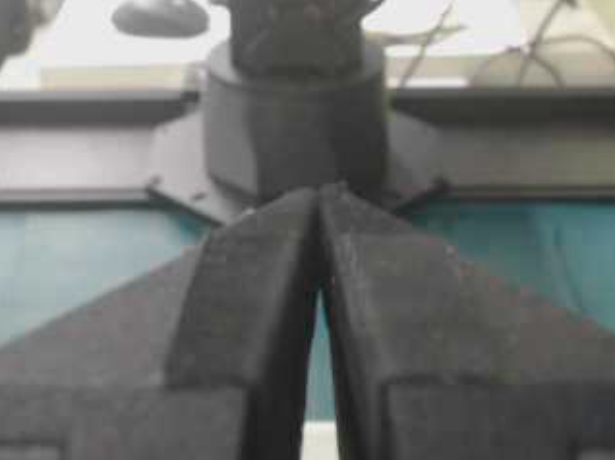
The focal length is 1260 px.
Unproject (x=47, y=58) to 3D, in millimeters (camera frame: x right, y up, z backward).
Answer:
(-263, 173, -1270)

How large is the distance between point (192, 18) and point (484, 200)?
558 mm

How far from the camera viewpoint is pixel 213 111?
823mm

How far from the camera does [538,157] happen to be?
0.91 meters

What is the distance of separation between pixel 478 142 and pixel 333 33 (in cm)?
20.4

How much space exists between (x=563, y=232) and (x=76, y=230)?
315 millimetres

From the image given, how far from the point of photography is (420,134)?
2.973ft

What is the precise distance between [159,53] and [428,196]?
0.52 meters

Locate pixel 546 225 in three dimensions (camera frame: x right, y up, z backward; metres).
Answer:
(0.155, 0.003, -0.821)

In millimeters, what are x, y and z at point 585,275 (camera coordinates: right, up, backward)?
(168, -28, -765)

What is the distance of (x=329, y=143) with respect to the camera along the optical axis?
31.31 inches

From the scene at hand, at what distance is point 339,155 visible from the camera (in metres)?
0.80

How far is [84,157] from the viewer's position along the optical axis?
36.38 inches

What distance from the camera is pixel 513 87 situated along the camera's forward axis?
97.7cm

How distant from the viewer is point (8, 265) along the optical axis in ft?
2.57

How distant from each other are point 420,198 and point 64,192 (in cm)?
24.3

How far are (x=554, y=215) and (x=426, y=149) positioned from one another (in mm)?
106

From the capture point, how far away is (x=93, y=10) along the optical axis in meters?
1.40
